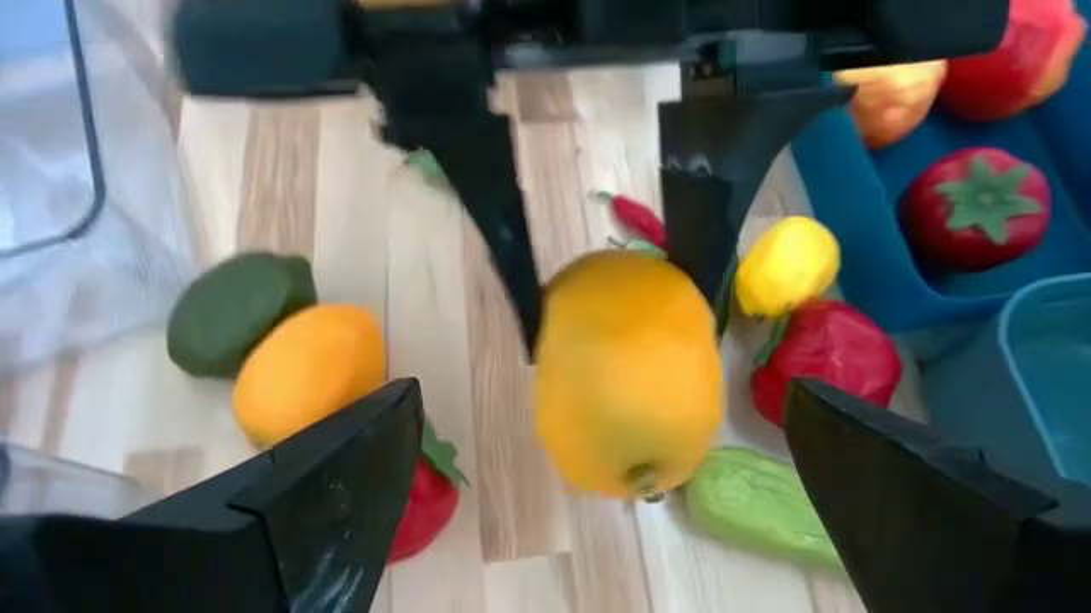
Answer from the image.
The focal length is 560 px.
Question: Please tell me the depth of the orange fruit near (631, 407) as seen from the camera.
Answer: Approximately 133 mm.

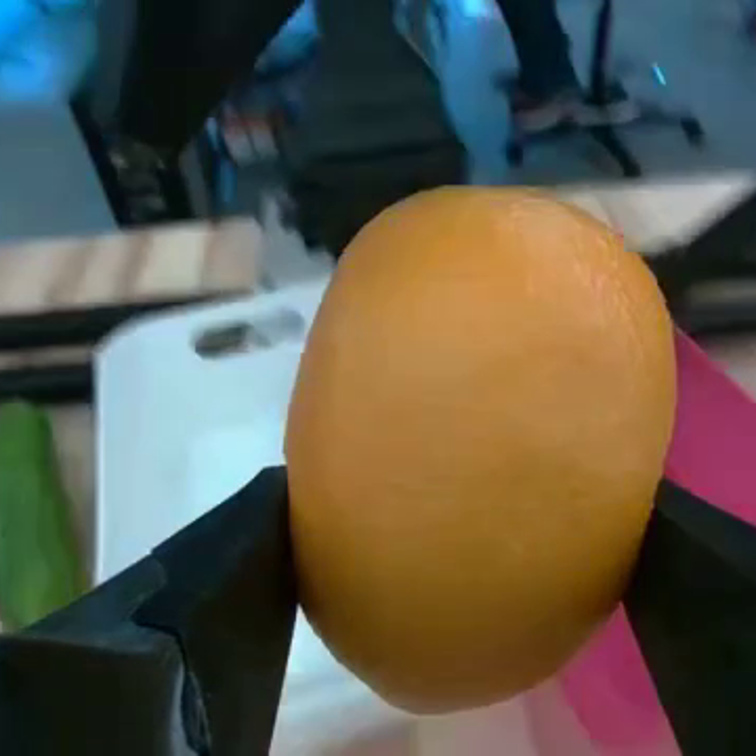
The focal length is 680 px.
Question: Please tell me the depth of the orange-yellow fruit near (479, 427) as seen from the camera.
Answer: Approximately 78 mm.

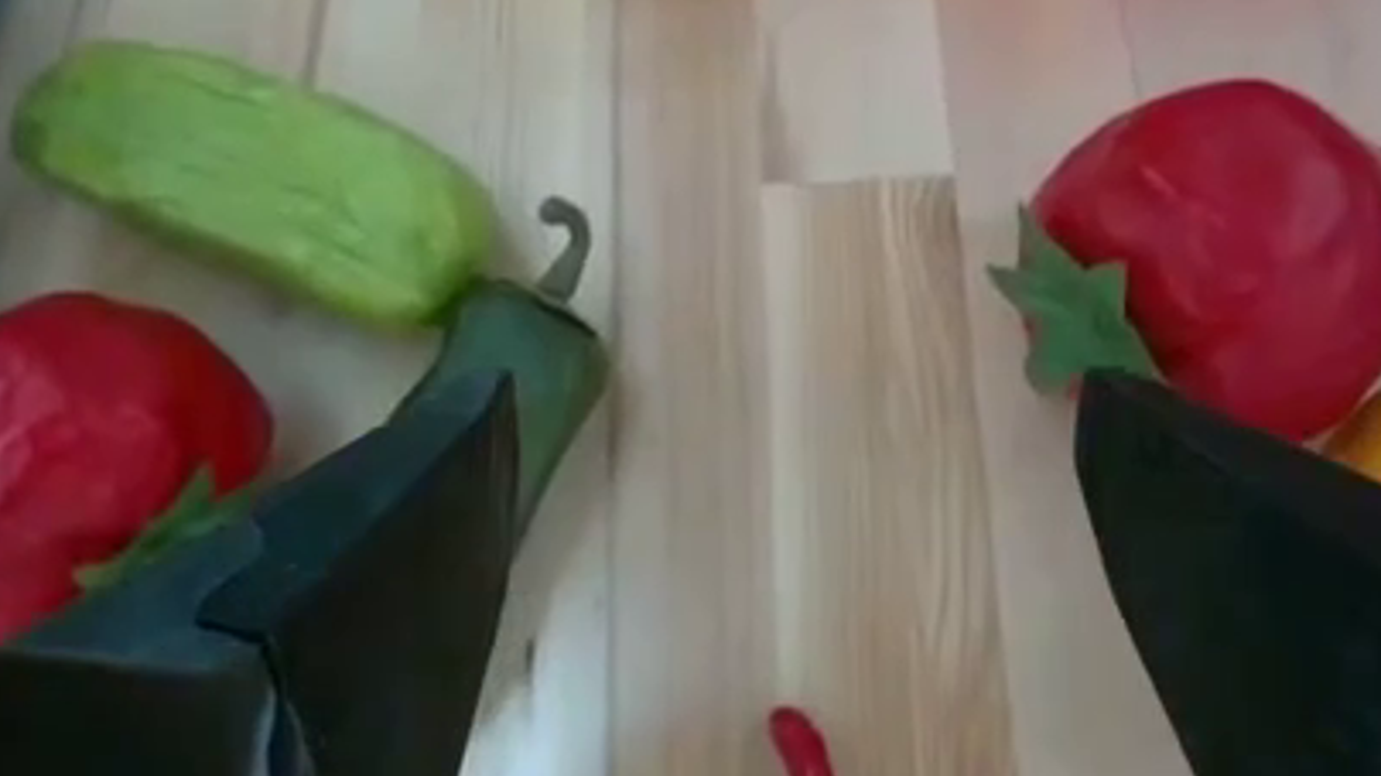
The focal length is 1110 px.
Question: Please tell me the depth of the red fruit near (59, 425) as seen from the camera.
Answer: Approximately 188 mm.

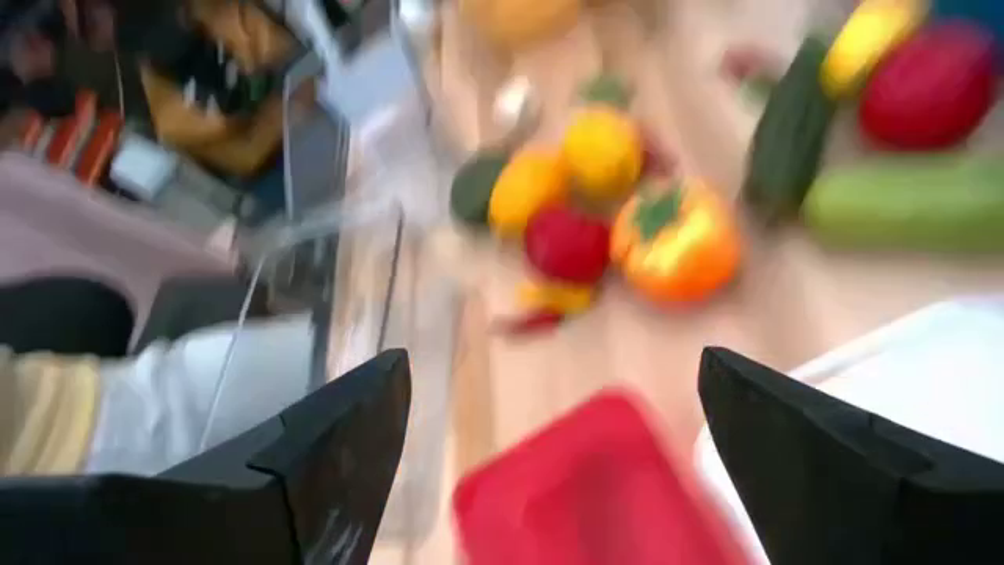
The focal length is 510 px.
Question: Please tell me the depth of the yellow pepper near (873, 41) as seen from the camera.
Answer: Approximately 313 mm.

